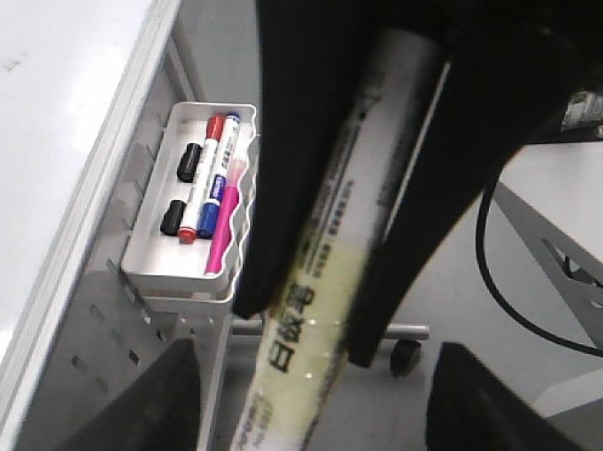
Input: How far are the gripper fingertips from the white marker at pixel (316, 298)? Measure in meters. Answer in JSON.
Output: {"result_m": 0.016}
